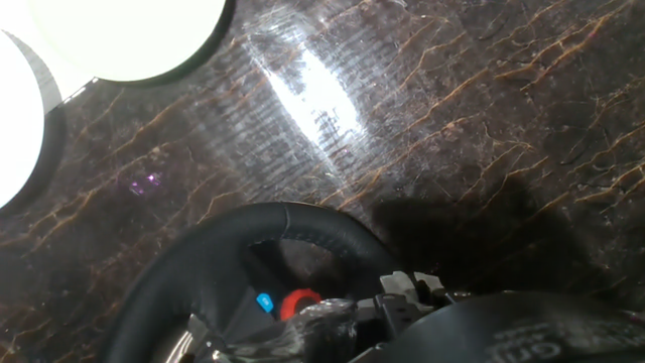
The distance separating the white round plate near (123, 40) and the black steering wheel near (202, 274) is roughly 27.8 cm.
